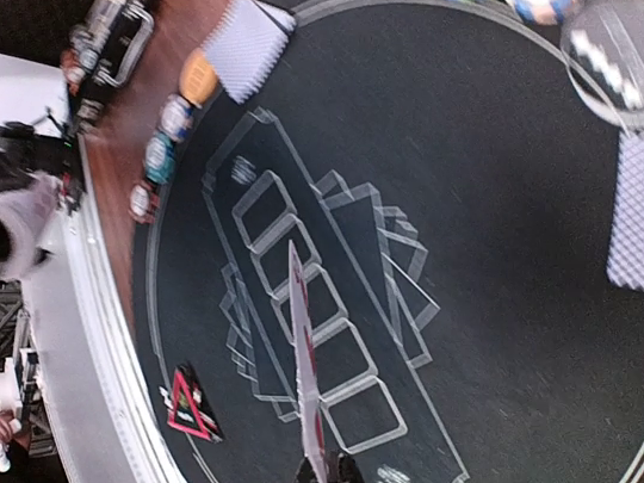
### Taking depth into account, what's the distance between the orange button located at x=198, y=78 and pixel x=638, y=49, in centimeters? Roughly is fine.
around 31 centimeters

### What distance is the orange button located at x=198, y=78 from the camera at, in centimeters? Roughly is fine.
around 32 centimeters

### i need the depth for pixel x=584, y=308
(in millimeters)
around 144 millimeters

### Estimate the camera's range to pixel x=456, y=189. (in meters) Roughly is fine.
around 0.18 meters

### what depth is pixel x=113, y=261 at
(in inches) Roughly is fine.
around 17 inches

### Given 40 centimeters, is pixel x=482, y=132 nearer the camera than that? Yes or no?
yes

